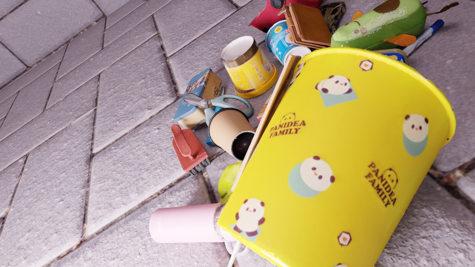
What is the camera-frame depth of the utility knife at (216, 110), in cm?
85.6
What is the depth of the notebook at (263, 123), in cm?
52.8
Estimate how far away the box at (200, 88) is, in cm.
88.9
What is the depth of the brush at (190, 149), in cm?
78.1
